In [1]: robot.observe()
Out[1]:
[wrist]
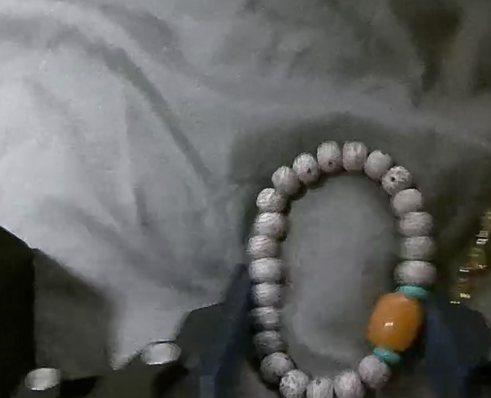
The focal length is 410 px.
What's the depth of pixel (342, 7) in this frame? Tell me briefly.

Close to 5.6 inches.

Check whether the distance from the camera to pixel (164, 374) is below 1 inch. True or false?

False

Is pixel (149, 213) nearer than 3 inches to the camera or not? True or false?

False

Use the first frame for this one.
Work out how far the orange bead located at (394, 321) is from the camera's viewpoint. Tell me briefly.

Looks like 3.6 inches.

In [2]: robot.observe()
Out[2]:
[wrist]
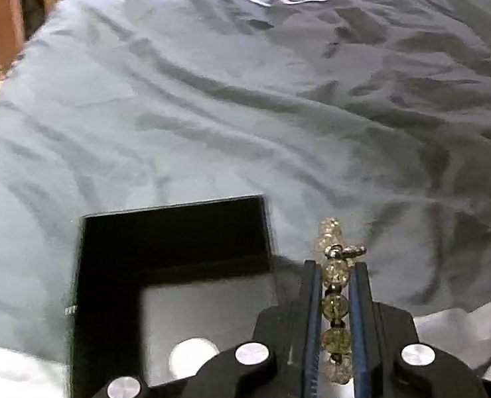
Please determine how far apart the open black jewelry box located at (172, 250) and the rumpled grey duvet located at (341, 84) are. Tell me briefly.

They're about 8.9 inches apart.

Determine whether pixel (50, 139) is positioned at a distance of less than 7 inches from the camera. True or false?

False

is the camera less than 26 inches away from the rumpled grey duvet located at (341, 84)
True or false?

True

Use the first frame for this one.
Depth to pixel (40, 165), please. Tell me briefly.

The camera is 5.3 inches from pixel (40, 165).

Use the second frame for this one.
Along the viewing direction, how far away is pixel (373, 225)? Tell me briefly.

11.7 inches or so.

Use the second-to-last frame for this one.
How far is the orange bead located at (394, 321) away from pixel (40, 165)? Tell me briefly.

Approximately 5.0 inches.

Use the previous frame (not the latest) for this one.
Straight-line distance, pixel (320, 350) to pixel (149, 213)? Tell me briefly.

About 2.5 inches, straight-line.

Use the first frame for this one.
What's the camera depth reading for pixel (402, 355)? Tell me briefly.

Approximately 3.6 inches.

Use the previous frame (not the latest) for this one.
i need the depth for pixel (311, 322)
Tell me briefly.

It's roughly 4.1 inches from the lens.

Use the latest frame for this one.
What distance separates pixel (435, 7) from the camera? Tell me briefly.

19.9 inches from the camera.

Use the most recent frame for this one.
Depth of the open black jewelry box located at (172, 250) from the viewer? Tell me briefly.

10.5 inches from the camera.

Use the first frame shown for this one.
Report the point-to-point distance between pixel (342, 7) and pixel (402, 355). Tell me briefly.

Straight line: 4.9 inches.

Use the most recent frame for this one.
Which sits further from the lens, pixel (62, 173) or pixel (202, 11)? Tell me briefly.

The farther one is pixel (202, 11).

